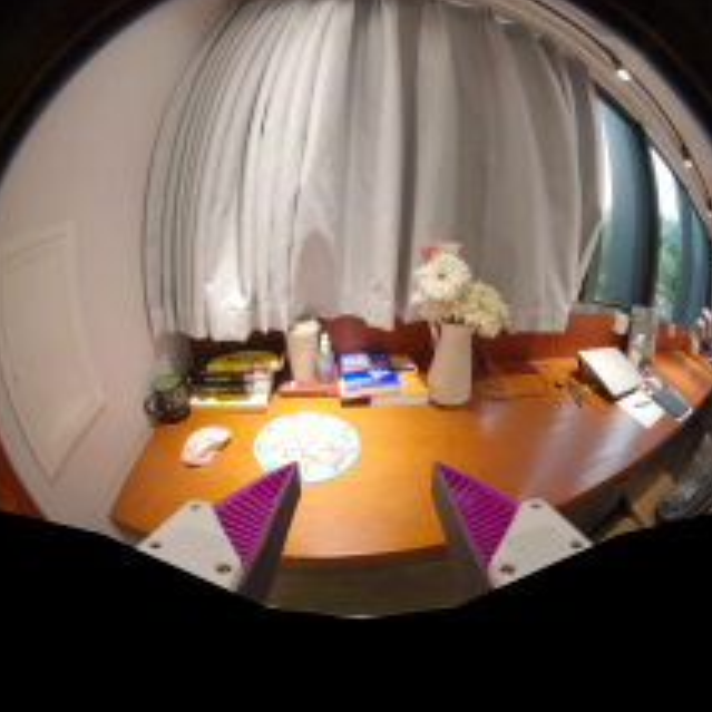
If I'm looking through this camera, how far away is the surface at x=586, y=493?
40.5 cm.

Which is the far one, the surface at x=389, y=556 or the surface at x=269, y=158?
The surface at x=269, y=158.

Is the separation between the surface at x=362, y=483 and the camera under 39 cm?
No.

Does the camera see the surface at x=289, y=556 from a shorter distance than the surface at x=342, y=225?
Yes.

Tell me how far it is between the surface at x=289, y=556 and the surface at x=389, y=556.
15.1 cm.

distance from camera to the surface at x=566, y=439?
56.1 cm.

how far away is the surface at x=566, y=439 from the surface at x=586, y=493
18.0 cm.

